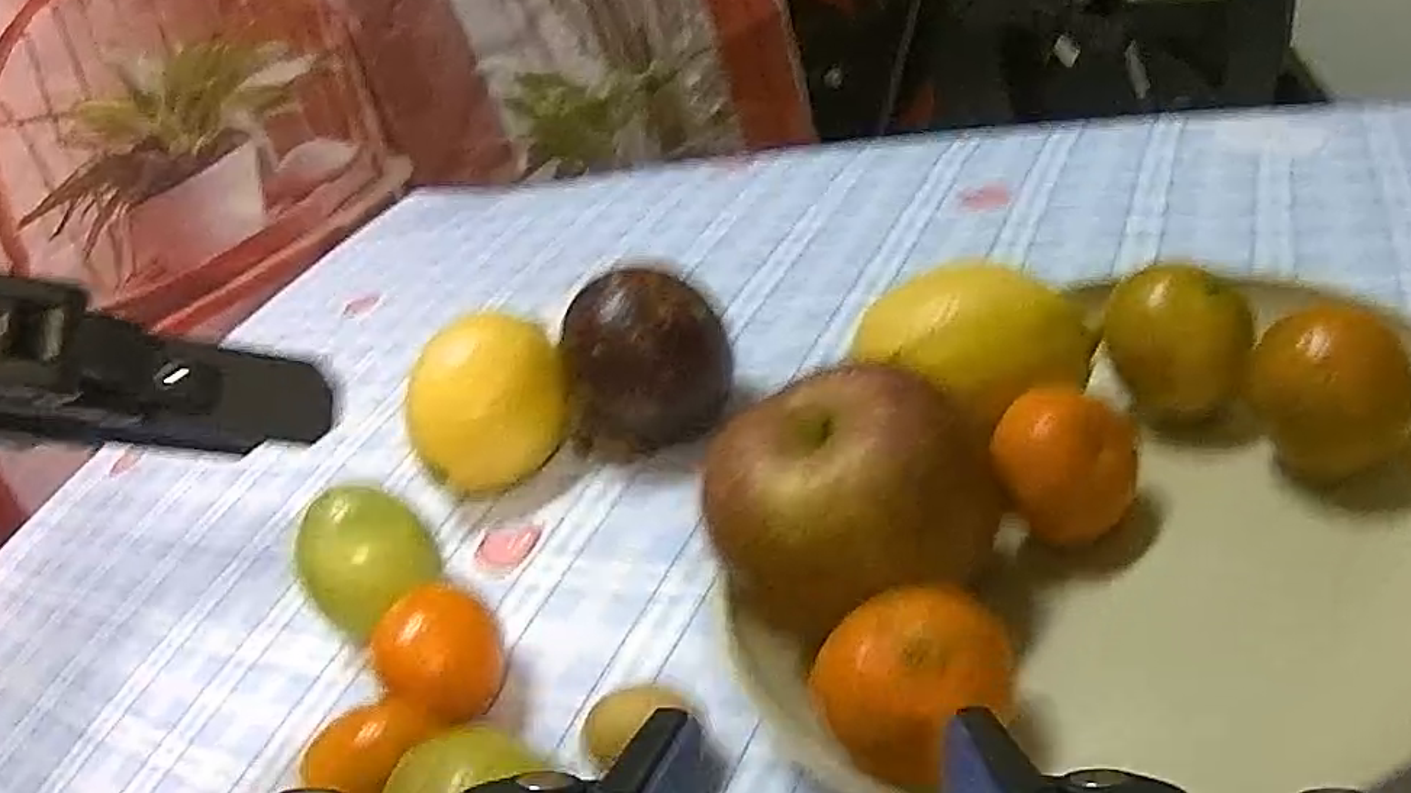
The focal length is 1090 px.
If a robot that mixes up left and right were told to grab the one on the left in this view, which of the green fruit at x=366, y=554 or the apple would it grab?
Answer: the apple
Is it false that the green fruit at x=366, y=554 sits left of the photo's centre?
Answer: no
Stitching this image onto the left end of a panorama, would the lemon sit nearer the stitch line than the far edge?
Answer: yes
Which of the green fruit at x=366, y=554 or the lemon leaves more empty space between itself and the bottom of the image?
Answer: the lemon
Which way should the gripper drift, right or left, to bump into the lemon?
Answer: right
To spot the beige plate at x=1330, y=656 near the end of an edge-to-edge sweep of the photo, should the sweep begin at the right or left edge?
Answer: left
